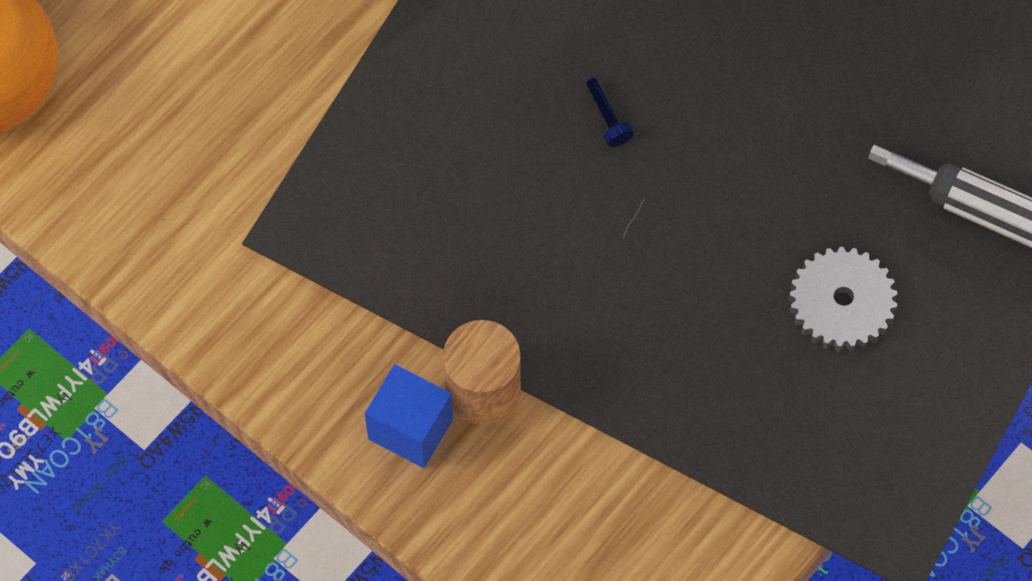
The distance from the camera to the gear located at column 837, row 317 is 158 centimetres.
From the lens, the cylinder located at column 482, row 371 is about 153 centimetres away.
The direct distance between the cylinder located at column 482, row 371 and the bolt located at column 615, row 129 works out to 16 centimetres.
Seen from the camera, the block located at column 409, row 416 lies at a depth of 154 centimetres.
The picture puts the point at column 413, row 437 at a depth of 153 centimetres.
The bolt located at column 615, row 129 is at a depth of 162 centimetres.
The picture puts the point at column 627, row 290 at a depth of 160 centimetres.
